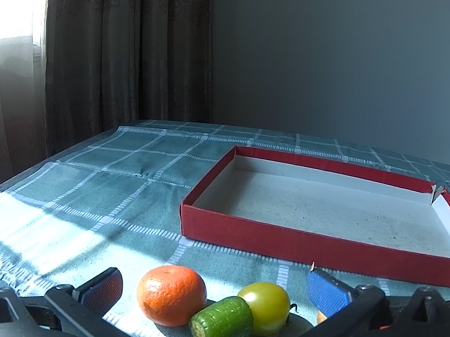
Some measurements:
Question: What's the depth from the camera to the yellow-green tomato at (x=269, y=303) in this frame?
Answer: 15.5 cm

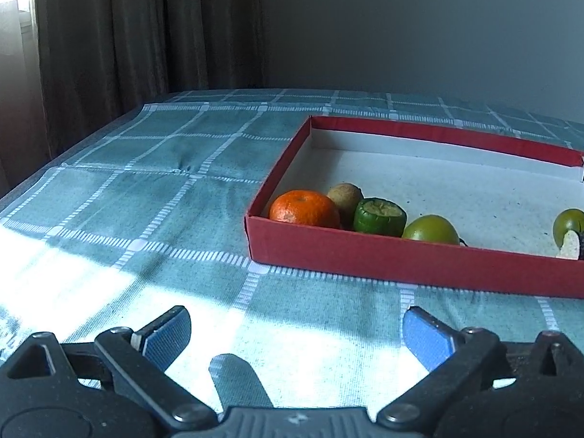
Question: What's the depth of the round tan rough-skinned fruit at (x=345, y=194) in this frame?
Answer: 22.8 cm

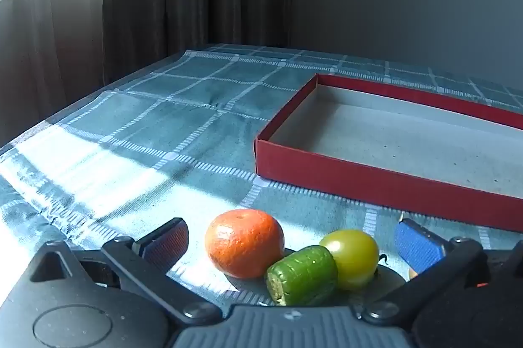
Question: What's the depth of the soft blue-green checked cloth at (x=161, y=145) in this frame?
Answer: 28.1 cm

